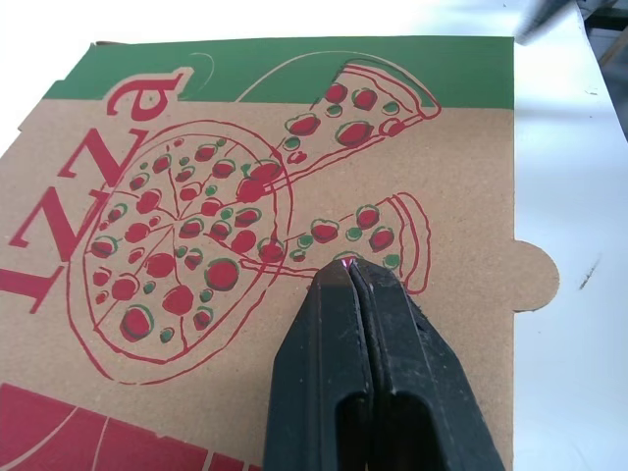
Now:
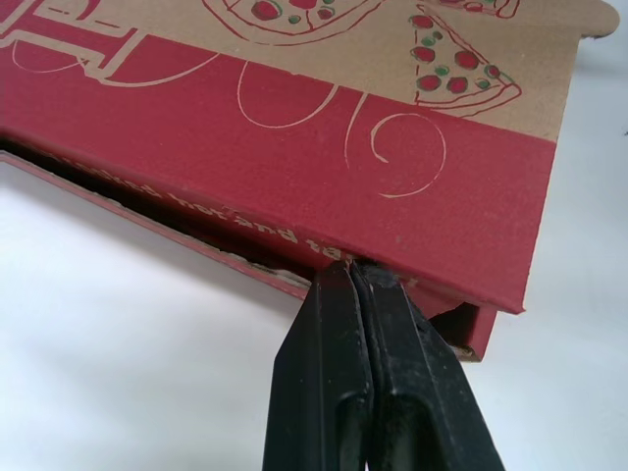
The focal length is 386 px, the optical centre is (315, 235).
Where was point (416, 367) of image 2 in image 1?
on the gripper
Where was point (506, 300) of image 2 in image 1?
out of view
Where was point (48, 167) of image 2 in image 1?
out of view
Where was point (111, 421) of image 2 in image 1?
out of view
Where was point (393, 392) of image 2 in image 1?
on the gripper
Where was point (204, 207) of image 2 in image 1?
out of view
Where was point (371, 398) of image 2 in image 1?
on the gripper
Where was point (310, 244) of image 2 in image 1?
out of view
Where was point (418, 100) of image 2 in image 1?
hidden
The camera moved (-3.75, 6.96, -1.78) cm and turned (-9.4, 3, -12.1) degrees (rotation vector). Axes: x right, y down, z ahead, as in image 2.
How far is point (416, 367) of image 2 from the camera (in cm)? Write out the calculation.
In image 1: it moves with the camera, so can't triangulate
Estimated depth ≈ 6.0 cm
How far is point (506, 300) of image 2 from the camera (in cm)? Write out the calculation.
In image 1: out of view, so can't triangulate
Estimated depth ≈ 8.1 cm
